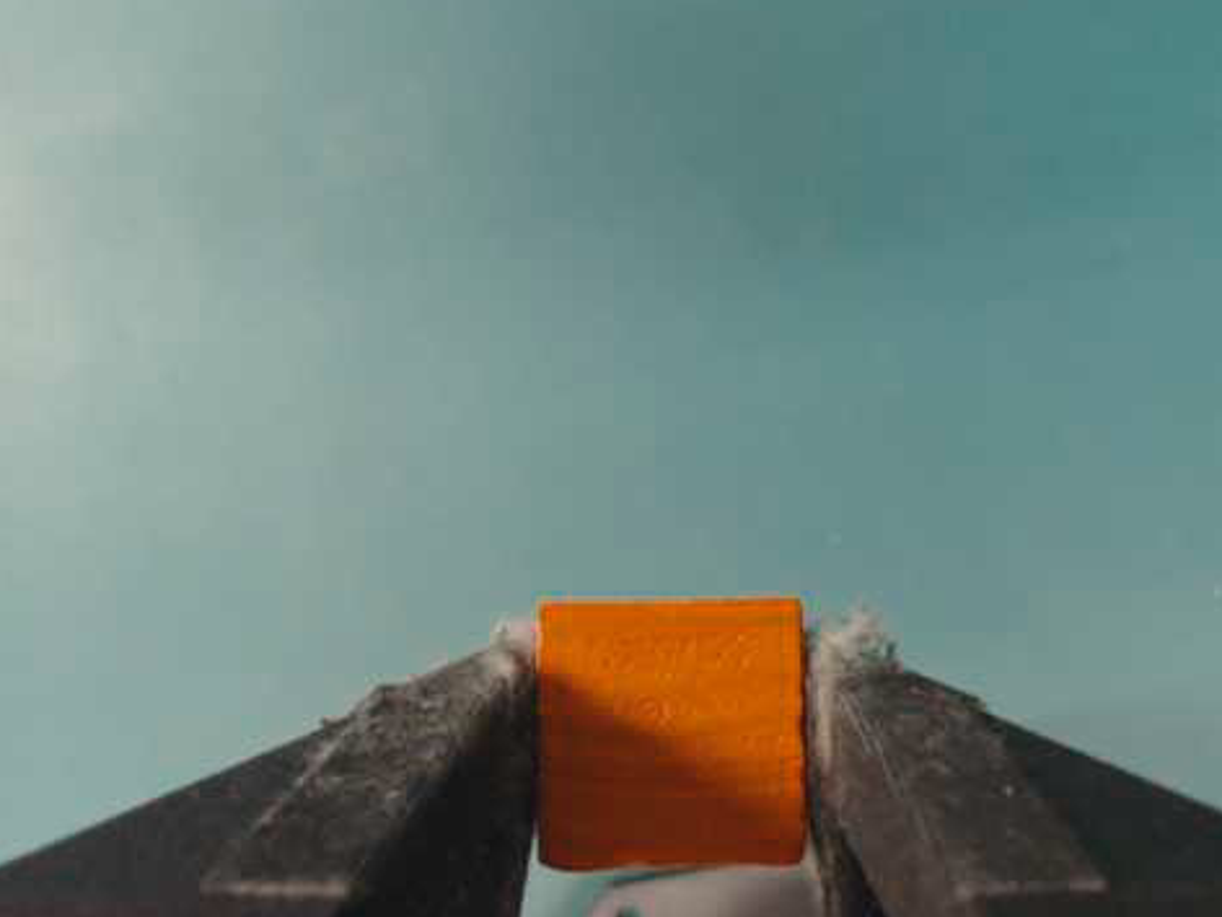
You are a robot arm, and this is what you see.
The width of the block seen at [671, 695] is 24 mm.
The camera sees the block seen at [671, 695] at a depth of 154 mm.
